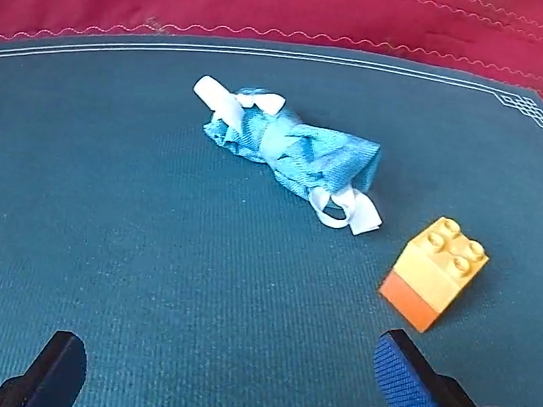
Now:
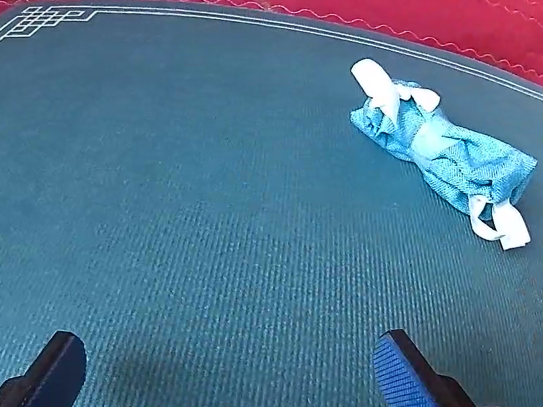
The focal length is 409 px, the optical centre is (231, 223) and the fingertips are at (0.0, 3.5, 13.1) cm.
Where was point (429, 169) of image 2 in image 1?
[276, 169]
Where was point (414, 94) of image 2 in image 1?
[257, 101]
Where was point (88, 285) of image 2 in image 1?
out of view
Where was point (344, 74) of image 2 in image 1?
[191, 92]
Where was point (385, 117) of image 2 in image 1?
[228, 127]
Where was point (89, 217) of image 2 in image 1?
out of view
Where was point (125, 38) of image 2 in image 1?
[21, 79]
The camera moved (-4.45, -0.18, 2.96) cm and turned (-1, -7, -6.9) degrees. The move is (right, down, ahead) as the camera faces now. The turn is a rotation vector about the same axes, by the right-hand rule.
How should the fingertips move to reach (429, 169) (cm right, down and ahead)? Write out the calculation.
Same point in image 1: (276, 169)
Lens distortion: too large to triangulate
Depth by eye ≈ 19.5 cm
Right of the camera ≈ 10.3 cm
Down from the camera ≈ -2.8 cm
From the fingertips = (right, down, depth) − fingertips = (10.3, -2.8, 19.5) − (0.0, 3.5, 13.1) = (10.3, -6.3, 6.4) cm
Would the fingertips close on that exact spot? no
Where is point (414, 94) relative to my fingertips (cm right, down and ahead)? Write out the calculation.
Same point in image 1: (257, 101)
Lens distortion: too large to triangulate
Depth by eye ≈ 19.3 cm
Right of the camera ≈ 9.6 cm
Down from the camera ≈ -6.8 cm
From the fingertips = (right, down, depth) − fingertips = (9.6, -6.8, 19.3) − (0.0, 3.5, 13.1) = (9.6, -10.3, 6.2) cm
Would the fingertips close on that exact spot? no
